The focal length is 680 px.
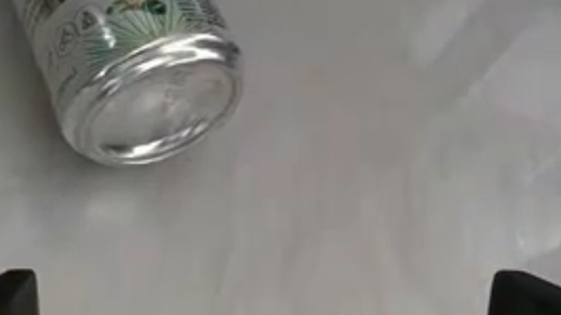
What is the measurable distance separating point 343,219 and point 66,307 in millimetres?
107

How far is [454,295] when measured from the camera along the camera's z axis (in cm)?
25.1

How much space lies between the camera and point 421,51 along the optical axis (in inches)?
13.04

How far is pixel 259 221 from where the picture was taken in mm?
232

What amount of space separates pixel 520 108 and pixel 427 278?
0.412 feet

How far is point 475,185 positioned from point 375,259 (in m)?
0.071

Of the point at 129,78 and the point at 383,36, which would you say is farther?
the point at 383,36

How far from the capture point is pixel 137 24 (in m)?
0.178

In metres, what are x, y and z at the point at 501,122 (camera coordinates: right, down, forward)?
(0.099, -0.016, 0.325)

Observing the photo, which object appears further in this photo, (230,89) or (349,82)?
(349,82)

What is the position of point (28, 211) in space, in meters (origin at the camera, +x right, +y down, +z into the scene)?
(-0.075, 0.016, 0.195)

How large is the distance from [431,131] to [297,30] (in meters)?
0.072

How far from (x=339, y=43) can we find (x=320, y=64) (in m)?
0.020

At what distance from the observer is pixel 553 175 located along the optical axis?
0.318 meters

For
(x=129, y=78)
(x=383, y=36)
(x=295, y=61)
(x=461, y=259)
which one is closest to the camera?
(x=129, y=78)

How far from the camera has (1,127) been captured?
20.8 centimetres

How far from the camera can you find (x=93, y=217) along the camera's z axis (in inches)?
8.05

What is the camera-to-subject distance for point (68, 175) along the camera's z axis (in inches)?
8.22

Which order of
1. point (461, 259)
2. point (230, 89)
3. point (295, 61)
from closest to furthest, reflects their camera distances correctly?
1. point (230, 89)
2. point (461, 259)
3. point (295, 61)

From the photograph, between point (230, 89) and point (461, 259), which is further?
point (461, 259)

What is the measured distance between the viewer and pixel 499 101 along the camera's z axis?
0.334 meters

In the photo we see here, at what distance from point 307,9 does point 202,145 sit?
0.339 feet

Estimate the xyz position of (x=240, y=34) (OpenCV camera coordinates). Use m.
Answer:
(-0.017, -0.051, 0.284)
